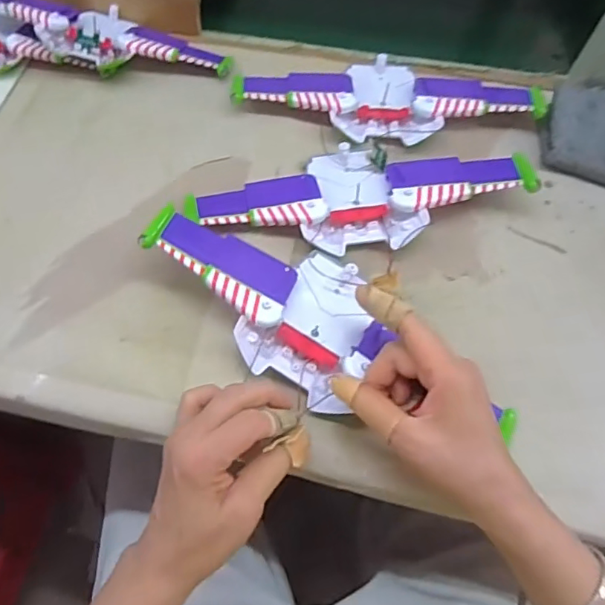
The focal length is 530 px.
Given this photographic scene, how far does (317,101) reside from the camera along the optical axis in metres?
0.493

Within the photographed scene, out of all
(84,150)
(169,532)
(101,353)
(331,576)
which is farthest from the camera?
(331,576)

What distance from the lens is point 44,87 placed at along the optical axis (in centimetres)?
51.1

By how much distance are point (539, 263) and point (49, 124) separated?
0.477m

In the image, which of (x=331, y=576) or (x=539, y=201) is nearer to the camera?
(x=539, y=201)

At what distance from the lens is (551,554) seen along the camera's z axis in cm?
33.3

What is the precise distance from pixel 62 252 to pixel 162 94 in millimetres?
201

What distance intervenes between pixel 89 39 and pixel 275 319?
36.2cm

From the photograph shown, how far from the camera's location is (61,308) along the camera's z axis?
41.4 cm

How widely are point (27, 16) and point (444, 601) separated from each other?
26.61 inches

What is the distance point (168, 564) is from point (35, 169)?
1.168ft

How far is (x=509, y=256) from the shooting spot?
18.53 inches

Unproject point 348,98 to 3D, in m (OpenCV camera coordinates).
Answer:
(0.043, -0.199, 0.498)

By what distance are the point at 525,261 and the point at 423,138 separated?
0.142m

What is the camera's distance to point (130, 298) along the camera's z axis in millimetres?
420

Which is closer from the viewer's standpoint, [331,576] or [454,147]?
[454,147]

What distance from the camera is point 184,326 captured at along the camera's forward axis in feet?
1.365

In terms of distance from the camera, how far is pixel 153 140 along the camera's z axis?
0.488m

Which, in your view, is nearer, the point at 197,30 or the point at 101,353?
the point at 101,353

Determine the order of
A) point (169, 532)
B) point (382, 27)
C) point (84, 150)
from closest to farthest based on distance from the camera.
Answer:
1. point (169, 532)
2. point (84, 150)
3. point (382, 27)

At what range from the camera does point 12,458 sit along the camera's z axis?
3.143 ft

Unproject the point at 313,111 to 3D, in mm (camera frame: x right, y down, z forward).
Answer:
(9, -186, 495)

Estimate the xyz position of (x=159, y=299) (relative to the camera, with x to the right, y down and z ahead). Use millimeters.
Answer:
(-118, -4, 422)
